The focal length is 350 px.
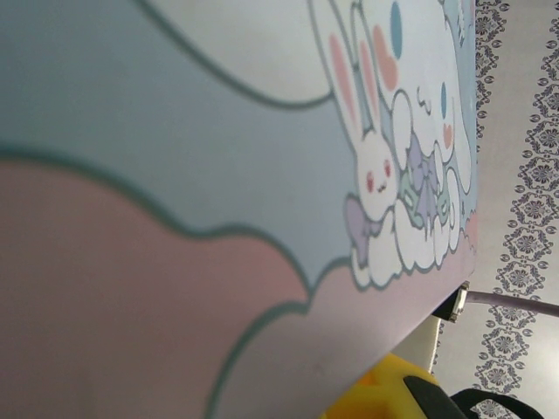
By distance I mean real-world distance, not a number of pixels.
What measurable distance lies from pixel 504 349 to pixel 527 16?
1.850 ft

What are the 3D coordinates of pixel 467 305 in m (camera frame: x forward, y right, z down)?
(0.604, 0.344, 0.166)

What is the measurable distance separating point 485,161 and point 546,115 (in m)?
0.114

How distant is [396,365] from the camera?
6.7 cm

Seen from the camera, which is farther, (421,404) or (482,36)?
(482,36)

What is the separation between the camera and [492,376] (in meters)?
0.594

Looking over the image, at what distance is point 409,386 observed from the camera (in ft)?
0.197

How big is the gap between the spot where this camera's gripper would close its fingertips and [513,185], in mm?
636

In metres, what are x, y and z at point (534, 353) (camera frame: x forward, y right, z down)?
(0.572, 0.440, 0.239)

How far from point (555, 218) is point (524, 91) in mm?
218

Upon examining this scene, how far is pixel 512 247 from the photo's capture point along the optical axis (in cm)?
58.0

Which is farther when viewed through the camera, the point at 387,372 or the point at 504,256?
the point at 504,256

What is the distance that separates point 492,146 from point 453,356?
37.9 centimetres

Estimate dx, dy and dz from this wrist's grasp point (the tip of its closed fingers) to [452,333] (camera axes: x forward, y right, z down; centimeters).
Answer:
(52.0, 32.2, 18.5)

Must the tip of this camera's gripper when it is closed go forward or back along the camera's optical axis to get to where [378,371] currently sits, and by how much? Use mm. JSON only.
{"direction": "back", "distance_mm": 29}

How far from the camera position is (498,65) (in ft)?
1.904

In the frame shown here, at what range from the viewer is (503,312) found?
1.924 feet

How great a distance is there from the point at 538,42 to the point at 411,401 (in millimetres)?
723

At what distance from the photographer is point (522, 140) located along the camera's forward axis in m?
0.571

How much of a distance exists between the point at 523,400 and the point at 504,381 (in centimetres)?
3.8

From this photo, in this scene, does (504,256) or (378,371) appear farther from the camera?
(504,256)

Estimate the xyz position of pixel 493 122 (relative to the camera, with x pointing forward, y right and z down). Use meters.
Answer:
(0.585, 0.377, -0.154)

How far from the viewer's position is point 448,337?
616mm

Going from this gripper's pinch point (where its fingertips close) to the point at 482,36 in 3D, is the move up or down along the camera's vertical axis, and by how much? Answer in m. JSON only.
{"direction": "up", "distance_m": 0.339}

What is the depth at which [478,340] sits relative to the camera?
1.970 feet
